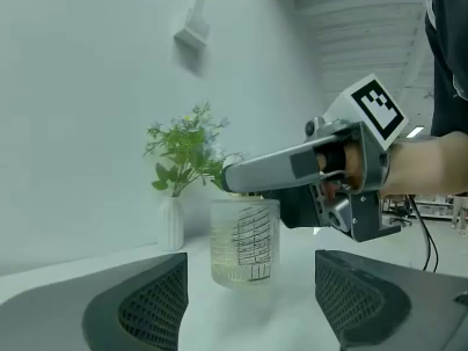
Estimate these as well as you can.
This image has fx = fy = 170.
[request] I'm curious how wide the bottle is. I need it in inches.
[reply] Around 2.4 in.
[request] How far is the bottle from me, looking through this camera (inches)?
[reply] Around 5.5 in.
